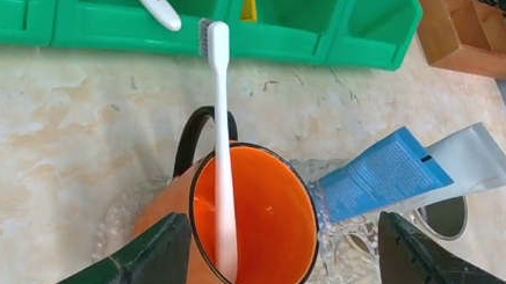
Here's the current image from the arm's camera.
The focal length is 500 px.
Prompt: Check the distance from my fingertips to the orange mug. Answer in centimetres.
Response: That's about 16.8 cm.

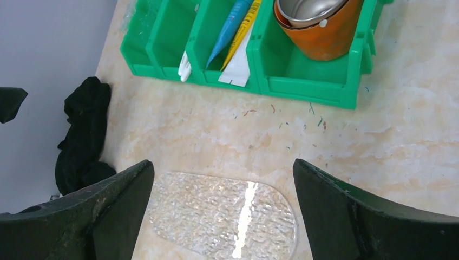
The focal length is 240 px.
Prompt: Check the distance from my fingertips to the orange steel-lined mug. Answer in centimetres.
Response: That's about 19.6 cm.

